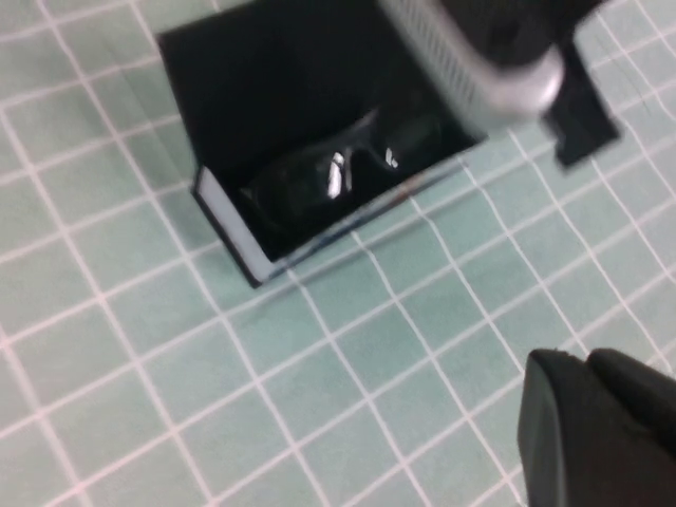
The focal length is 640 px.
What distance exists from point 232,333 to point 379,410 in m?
0.088

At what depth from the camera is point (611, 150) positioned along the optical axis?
44.1 centimetres

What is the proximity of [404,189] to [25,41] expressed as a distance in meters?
0.226

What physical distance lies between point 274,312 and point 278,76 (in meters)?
0.122

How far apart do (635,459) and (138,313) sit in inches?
11.14

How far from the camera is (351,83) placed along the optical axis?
0.316m

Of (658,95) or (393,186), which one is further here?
(658,95)

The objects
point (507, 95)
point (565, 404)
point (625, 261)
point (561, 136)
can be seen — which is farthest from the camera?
point (625, 261)

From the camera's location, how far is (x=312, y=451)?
0.323m

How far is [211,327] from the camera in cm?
33.1

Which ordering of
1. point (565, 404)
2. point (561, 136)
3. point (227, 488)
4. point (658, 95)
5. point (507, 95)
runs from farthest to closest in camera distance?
point (658, 95) > point (227, 488) > point (561, 136) > point (507, 95) > point (565, 404)

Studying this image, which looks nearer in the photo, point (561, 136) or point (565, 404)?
point (565, 404)

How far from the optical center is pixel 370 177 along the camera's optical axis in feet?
1.106

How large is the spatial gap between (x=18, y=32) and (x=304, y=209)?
194 mm

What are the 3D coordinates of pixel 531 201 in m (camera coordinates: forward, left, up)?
(0.409, -0.126, 0.040)

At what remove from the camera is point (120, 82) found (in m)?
0.364

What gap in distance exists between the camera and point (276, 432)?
12.67 inches

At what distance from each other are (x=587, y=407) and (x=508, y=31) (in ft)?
0.326

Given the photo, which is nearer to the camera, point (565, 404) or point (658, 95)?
point (565, 404)

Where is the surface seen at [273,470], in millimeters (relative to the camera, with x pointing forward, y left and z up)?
(316, 30, -102)

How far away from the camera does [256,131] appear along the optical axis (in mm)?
312

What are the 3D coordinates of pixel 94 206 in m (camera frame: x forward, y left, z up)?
(0.337, 0.126, 0.030)

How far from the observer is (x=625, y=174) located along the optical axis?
0.438m
